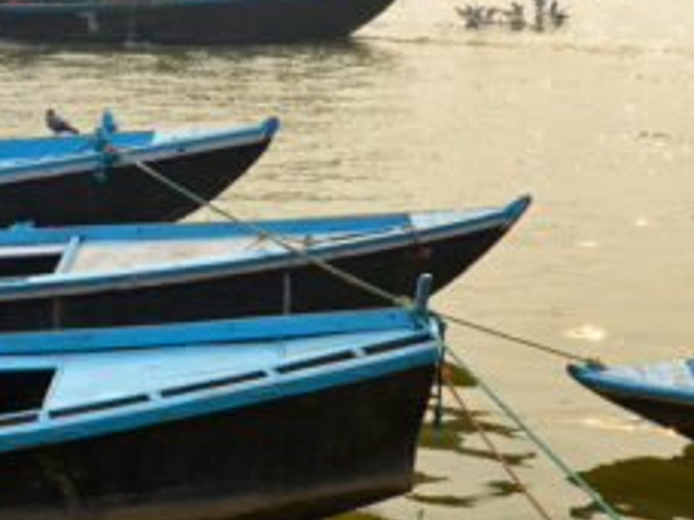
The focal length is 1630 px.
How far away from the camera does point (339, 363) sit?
780cm

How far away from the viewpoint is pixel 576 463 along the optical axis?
32.0ft

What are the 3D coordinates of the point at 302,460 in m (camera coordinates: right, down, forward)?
(-0.22, 0.99, 7.98)

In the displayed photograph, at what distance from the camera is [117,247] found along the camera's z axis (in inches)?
419

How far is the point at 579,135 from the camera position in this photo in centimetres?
2218

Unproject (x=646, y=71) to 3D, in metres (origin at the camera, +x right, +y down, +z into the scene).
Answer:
(5.45, -3.44, 29.80)

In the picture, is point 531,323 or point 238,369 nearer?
point 238,369

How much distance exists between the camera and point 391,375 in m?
7.81

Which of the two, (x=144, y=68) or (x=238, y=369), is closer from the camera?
(x=238, y=369)

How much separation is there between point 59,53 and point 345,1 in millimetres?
5654

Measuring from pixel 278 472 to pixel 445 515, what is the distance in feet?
4.70

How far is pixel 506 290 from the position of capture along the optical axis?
13556 mm

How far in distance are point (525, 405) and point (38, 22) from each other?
2259cm

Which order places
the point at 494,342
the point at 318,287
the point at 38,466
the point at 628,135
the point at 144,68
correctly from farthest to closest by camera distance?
1. the point at 144,68
2. the point at 628,135
3. the point at 494,342
4. the point at 318,287
5. the point at 38,466

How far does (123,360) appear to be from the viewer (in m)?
8.34

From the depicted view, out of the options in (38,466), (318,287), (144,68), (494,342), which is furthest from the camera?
(144,68)

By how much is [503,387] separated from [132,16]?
2137cm

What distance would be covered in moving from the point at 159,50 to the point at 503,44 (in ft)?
24.9

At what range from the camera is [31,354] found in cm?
846

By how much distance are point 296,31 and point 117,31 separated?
3.50 meters

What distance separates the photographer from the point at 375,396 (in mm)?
7899

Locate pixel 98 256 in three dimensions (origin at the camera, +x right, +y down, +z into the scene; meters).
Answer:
(-1.60, -0.02, 10.45)

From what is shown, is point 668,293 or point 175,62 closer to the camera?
point 668,293
